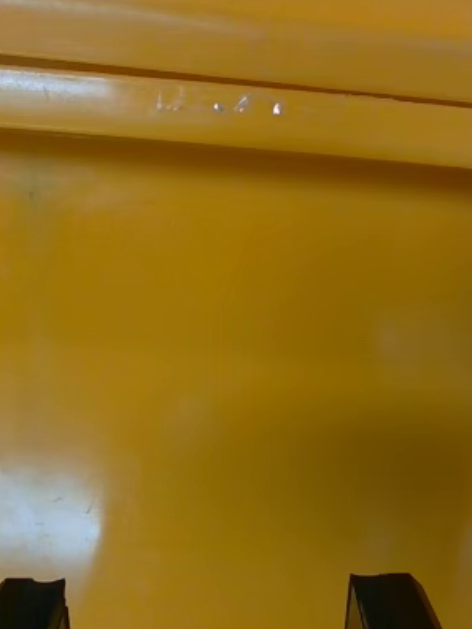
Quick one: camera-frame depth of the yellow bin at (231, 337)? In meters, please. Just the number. 0.244
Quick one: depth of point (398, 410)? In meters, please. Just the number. 0.258
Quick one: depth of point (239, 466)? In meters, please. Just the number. 0.262
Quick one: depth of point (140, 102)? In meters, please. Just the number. 0.155
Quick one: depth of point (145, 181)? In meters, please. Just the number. 0.223
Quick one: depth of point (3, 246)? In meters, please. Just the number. 0.227
